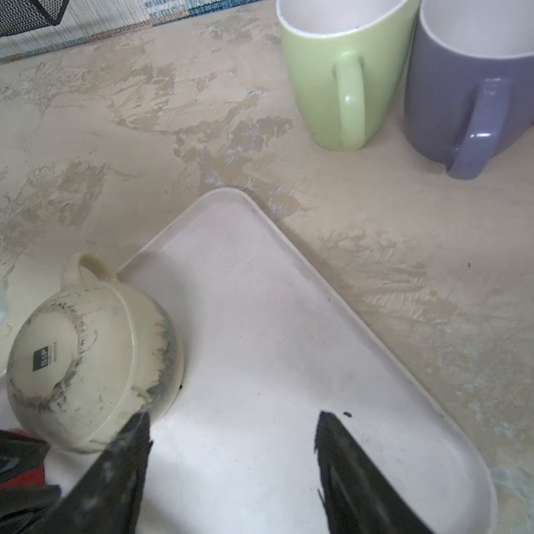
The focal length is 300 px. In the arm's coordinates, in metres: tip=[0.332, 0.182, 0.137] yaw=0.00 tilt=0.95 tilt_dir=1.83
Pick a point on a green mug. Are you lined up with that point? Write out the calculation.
Green mug: at (346, 39)
Where the gripper would land if lowered straight down: (291, 424)
Offset right in the picture ≈ 0.063 m
Offset up in the picture ≈ 0.180 m
Picture right, in the arm's axes = (cos(yaw), sin(yaw)) = (cos(0.00), sin(0.00)) = (1.000, 0.000)
Picture up, in the arm's axes = (-sin(yaw), cos(yaw)) = (0.000, 1.000)
Move = offset right * picture right + offset up * picture up = 0.063 * (1.000, 0.000) + 0.180 * (0.000, 1.000) = (0.063, 0.180) m
Target = tip + move = (0.332, 0.182) + (0.063, 0.180) = (0.395, 0.362) m
Length of the move = sqrt(0.063^2 + 0.180^2) = 0.191 m
Lined up (within 0.02 m)? 0.191 >= 0.02, so no
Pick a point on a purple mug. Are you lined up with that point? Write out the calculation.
Purple mug: at (483, 76)
Where the gripper would land if lowered straight down: (291, 424)
Offset right in the picture ≈ 0.126 m
Offset up in the picture ≈ 0.153 m
Picture right, in the arm's axes = (cos(yaw), sin(yaw)) = (cos(0.00), sin(0.00)) = (1.000, 0.000)
Picture up, in the arm's axes = (-sin(yaw), cos(yaw)) = (0.000, 1.000)
Move = offset right * picture right + offset up * picture up = 0.126 * (1.000, 0.000) + 0.153 * (0.000, 1.000) = (0.126, 0.153) m
Target = tip + move = (0.332, 0.182) + (0.126, 0.153) = (0.458, 0.335) m
Length of the move = sqrt(0.126^2 + 0.153^2) = 0.198 m
Lined up (within 0.02 m)? 0.198 >= 0.02, so no
